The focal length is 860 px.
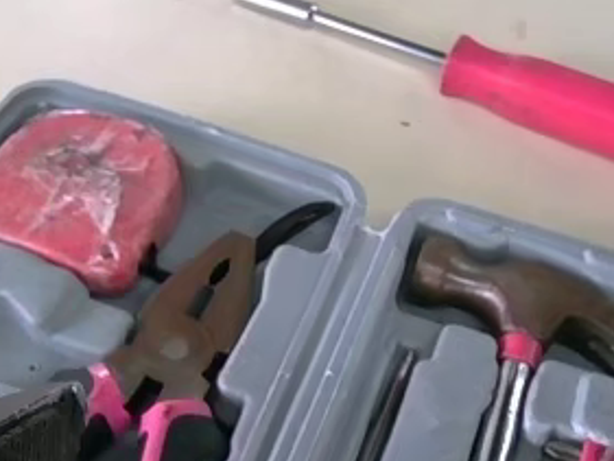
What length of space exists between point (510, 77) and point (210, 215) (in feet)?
0.40

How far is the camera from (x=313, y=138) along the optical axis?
31.0 cm

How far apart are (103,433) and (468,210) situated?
0.407 ft

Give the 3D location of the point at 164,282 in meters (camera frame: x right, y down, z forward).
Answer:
(-0.040, 0.015, 0.243)

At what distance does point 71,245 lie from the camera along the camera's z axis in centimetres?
24.1

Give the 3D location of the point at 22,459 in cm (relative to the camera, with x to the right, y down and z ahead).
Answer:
(-2.7, 2.2, 8.0)

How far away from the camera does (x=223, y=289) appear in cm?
24.1

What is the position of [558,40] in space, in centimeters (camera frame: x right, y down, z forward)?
(10.1, -7.5, 35.7)

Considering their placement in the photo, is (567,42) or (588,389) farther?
(567,42)

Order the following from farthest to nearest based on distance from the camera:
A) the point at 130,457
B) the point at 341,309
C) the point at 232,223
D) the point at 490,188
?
1. the point at 490,188
2. the point at 232,223
3. the point at 341,309
4. the point at 130,457

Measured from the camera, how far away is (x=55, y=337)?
23.1cm

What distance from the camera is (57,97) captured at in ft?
0.93

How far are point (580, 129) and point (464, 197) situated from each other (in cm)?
5.0

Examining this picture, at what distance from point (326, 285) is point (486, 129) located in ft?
0.37

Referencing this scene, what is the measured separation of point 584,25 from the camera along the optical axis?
365 millimetres

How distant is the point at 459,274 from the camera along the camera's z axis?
0.25 m

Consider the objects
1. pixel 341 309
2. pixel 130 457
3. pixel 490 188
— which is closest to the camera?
pixel 130 457

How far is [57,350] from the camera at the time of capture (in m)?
0.23

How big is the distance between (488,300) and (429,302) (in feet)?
0.06

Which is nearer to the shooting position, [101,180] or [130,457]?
[130,457]

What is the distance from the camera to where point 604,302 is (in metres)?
0.25

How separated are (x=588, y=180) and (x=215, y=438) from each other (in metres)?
0.17

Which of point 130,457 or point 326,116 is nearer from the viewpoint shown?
point 130,457
